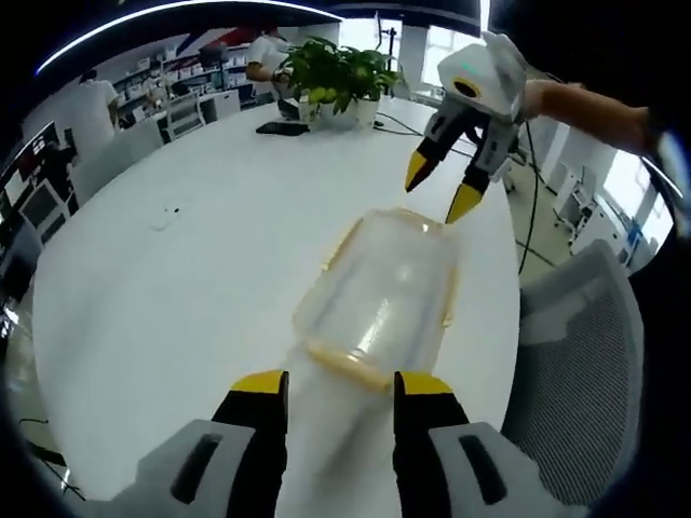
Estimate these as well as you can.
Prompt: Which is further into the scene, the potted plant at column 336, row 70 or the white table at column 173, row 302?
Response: potted plant

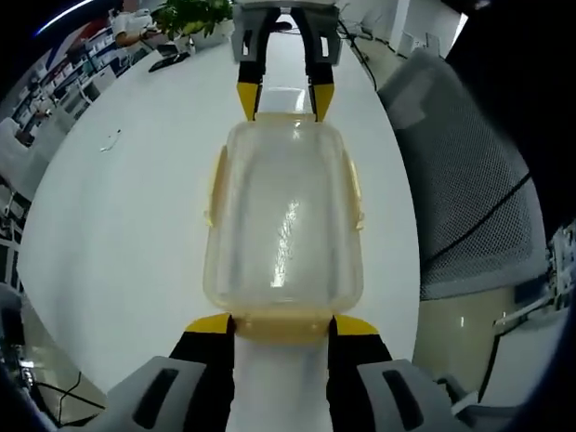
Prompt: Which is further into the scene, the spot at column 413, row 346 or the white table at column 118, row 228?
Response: white table at column 118, row 228

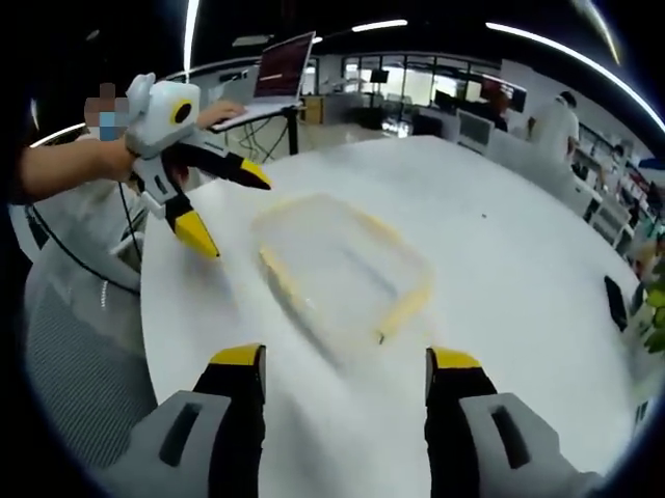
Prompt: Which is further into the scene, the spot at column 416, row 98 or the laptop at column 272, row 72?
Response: spot at column 416, row 98

